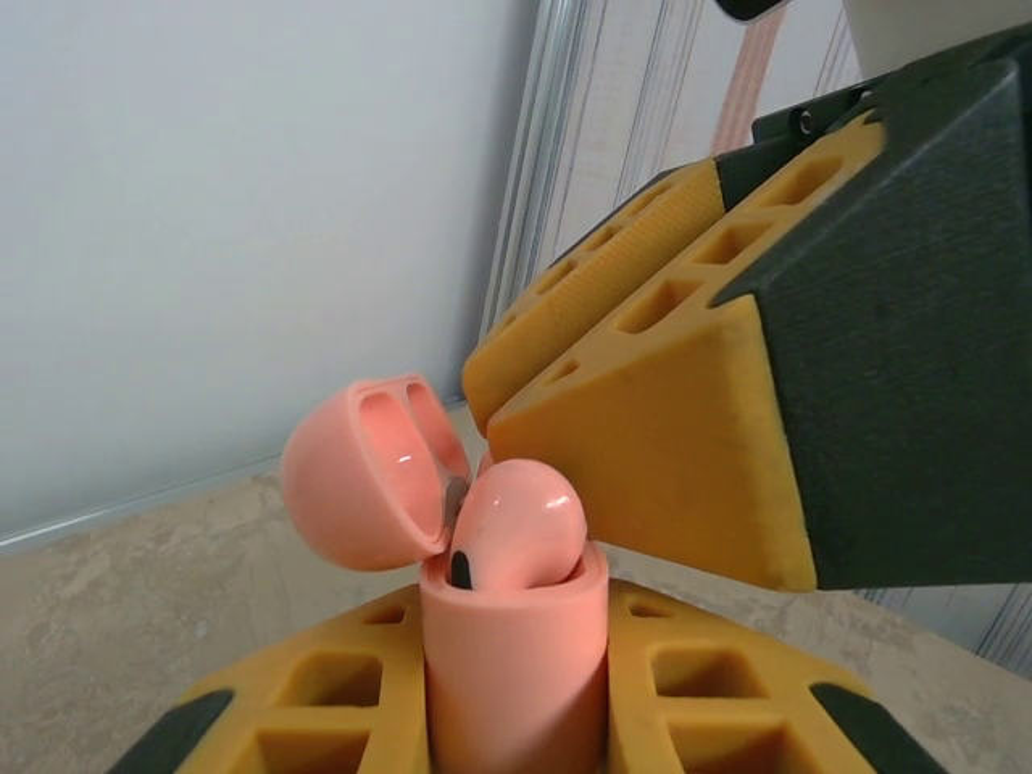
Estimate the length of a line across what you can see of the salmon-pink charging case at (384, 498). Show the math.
Physical span: about 1.9 cm
Edges: (336, 395), (414, 561)
Apparent span = sqrt((414 - 336)^2 + (561 - 395)^2) = 183 px
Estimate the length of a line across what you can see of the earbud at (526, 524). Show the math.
Physical span: about 1.5 cm
Edges: (457, 524), (586, 524)
Apparent span = 586 - 457 = 129 px
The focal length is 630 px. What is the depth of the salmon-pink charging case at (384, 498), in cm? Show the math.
Depth = focal length * physical span / apparent span = 630 * 1.9 / 183 = 6.5 cm
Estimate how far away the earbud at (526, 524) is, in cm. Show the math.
Depth = focal length * physical span / apparent span = 630 * 1.5 / 129 = 7.3 cm
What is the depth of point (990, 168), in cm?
6.3
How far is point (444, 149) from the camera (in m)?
0.798
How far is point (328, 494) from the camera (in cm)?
6.3
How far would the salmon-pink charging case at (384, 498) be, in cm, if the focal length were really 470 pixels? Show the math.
Depth = focal length * physical span / apparent span = 470 * 1.9 / 183 = 4.9 cm
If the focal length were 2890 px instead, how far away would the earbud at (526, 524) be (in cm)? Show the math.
Depth = focal length * physical span / apparent span = 2890 * 1.5 / 129 = 33.6 cm
